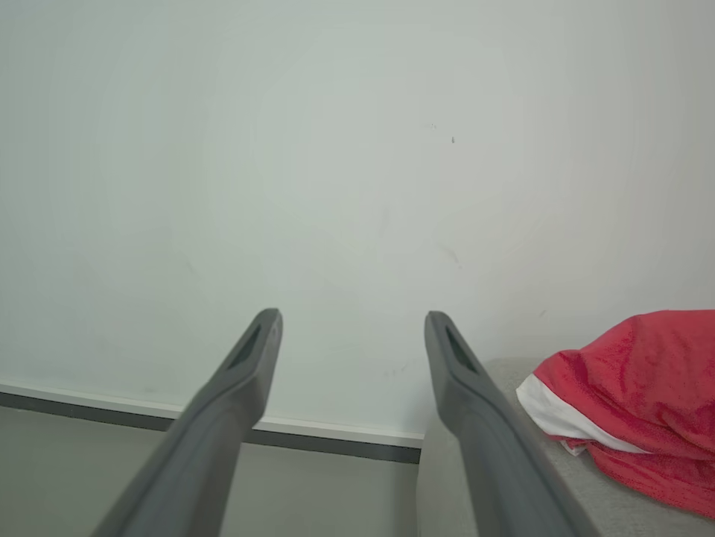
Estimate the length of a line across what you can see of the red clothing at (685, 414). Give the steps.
Real size: about 15.6 cm
Opposite edges: (685, 311), (685, 508)
Size in the image = 508 - 311 = 197 px
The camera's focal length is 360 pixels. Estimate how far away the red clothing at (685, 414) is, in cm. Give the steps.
Distance = focal length * real size / size in the image = 360 * 15.6 / 197 = 28.5 cm
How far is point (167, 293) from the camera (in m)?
0.640
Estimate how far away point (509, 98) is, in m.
0.474
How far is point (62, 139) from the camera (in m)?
0.555
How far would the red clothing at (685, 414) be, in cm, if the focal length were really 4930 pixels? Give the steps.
Distance = focal length * real size / size in the image = 4930 * 15.6 / 197 = 390.4 cm
